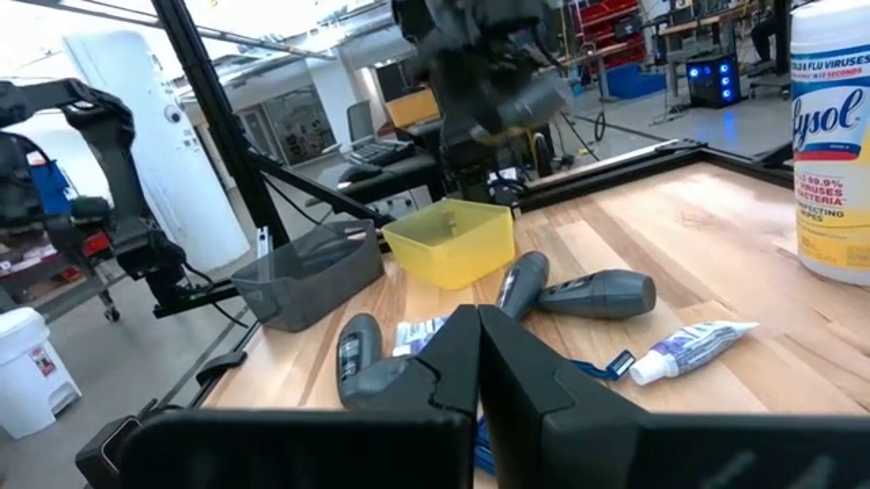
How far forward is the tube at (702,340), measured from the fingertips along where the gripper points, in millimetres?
182 millimetres.
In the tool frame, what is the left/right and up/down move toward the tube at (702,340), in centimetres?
Go 18.6 centimetres to the right and 12.1 centimetres down.
